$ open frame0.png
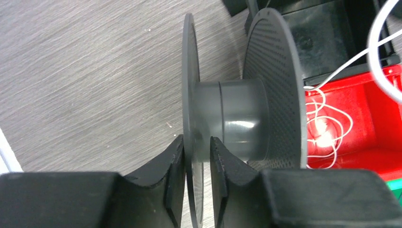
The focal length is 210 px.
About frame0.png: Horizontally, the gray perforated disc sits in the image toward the right.
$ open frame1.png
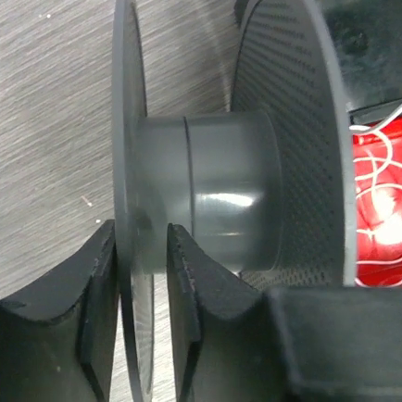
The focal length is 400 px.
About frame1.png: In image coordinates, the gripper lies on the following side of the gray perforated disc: left.
